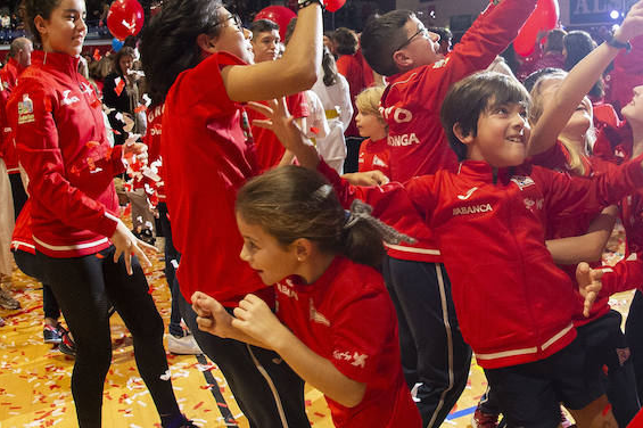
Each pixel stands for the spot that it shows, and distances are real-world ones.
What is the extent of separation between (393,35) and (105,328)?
5.36 feet

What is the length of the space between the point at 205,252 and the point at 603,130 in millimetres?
2167

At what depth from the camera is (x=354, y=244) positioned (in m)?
1.99

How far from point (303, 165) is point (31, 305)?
4150 millimetres

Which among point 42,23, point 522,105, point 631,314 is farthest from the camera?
point 42,23

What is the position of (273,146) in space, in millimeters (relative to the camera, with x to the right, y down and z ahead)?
(-172, -286, 3040)

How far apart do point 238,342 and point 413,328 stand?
72 cm

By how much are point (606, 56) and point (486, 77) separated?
38 cm

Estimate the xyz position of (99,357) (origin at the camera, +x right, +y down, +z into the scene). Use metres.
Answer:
(-0.81, 0.53, 3.15)

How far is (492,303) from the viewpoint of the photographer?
6.99ft

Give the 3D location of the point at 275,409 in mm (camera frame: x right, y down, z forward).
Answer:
(-105, 551, 2287)

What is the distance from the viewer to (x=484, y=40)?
247cm

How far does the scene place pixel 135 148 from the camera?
376 centimetres

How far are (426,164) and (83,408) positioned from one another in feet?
5.39

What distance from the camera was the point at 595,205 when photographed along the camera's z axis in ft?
7.45

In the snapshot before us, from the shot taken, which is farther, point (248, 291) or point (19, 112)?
point (19, 112)

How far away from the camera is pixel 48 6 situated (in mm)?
3072

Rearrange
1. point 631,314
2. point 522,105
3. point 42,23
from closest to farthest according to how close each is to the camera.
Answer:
point 522,105
point 631,314
point 42,23

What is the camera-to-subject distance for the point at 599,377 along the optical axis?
2.28 metres

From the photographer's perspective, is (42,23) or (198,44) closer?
(198,44)

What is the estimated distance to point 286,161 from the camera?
2418 millimetres

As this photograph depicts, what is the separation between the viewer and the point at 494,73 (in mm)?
2217

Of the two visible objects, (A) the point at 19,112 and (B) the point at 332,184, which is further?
(A) the point at 19,112
